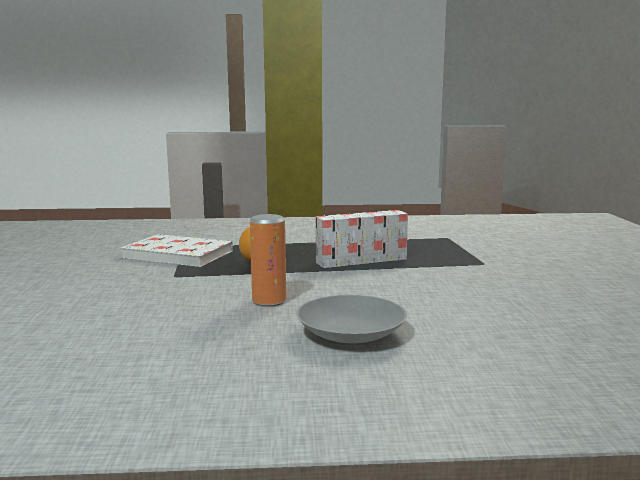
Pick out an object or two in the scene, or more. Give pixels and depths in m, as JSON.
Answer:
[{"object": "can", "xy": [268, 259], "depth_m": 0.917}, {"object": "book", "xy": [177, 250], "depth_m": 1.182}]

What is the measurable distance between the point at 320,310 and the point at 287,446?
0.32 m

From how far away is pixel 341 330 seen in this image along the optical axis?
2.740 feet

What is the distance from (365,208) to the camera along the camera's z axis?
18.157 ft

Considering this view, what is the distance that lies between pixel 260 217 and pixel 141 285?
265mm

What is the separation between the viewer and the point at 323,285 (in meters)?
1.04

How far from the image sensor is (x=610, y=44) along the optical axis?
4.54m

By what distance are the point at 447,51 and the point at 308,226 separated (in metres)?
5.34

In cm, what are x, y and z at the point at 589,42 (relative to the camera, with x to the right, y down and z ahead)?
(204.9, -150.2, 470.5)

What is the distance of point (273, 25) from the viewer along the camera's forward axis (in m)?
2.58

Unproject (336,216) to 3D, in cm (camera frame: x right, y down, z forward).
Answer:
(3.1, -4.4, 114.6)

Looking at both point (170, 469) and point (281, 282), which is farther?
point (281, 282)

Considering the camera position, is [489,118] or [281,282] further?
[489,118]

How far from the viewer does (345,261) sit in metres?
1.15

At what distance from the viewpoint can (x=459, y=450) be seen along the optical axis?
0.56 metres

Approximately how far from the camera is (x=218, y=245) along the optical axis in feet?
4.00

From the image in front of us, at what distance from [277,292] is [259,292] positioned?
0.089 ft

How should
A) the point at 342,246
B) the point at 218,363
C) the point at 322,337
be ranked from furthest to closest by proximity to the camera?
the point at 342,246 → the point at 322,337 → the point at 218,363
